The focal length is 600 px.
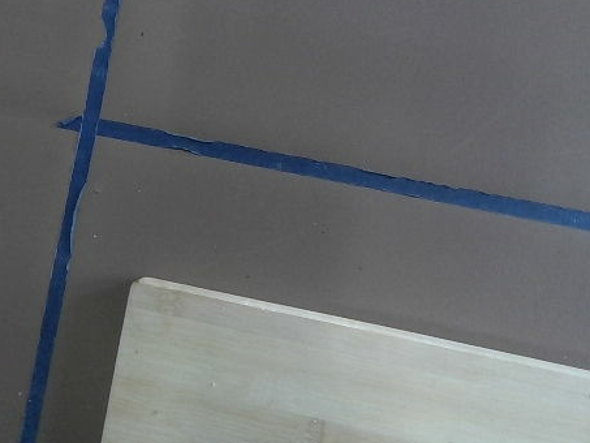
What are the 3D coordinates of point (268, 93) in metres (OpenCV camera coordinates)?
(-0.015, -0.074, 0.342)

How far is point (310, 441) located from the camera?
336 mm

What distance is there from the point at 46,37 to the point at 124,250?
13.5 centimetres

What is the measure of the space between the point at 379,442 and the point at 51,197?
0.233m

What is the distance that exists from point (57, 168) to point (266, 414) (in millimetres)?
186

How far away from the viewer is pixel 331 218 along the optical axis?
0.344 m

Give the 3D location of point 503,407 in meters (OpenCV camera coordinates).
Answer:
(0.111, 0.099, 0.330)

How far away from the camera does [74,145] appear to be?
13.83 inches

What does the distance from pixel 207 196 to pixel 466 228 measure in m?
0.148

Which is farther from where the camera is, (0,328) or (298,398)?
(0,328)

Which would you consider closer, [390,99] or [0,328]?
[390,99]

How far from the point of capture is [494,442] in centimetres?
33.1

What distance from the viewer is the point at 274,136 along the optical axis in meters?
0.344

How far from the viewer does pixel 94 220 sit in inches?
13.90

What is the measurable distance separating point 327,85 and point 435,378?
172 mm

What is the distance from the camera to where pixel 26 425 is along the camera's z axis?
36.3 cm

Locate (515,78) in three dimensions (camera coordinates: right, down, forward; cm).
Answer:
(12.2, -7.9, 33.3)

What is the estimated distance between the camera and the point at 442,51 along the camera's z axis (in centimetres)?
33.4

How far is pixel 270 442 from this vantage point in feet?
1.106
